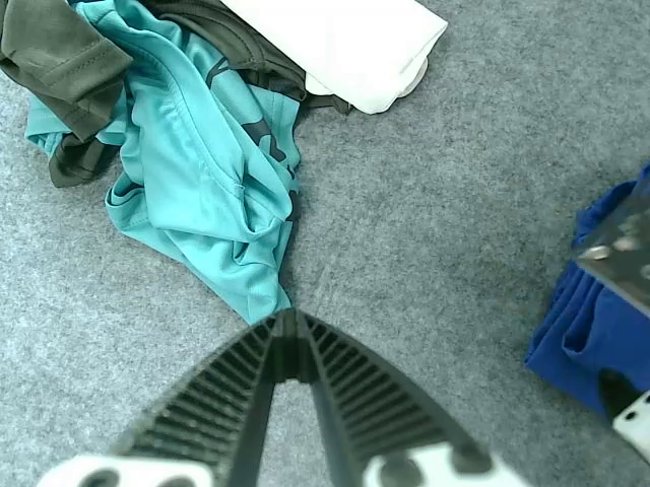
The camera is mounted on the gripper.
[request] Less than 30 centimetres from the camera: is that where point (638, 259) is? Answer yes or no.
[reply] yes
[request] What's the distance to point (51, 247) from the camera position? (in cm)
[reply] 32.0 centimetres
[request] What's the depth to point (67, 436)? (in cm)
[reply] 29.9 centimetres
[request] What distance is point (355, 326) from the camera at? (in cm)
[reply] 29.9 centimetres
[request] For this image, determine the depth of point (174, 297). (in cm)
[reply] 31.0 centimetres
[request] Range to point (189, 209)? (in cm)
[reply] 28.2 centimetres
